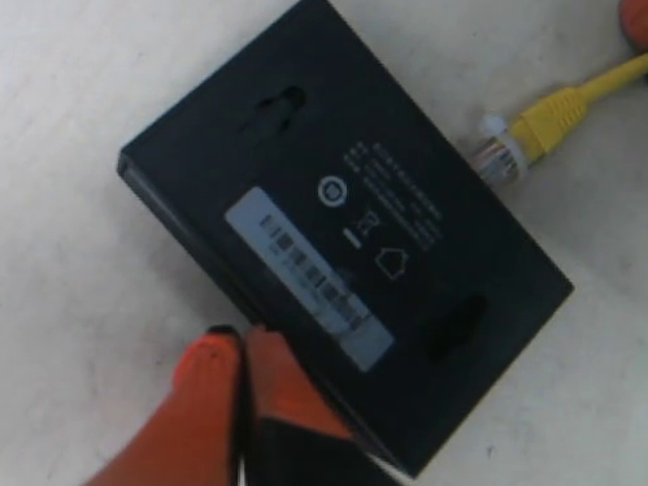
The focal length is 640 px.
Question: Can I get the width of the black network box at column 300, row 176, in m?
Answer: 0.055 m.

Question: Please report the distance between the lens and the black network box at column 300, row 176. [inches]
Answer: 4.9 in.

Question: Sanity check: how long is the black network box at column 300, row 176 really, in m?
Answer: 0.082 m.

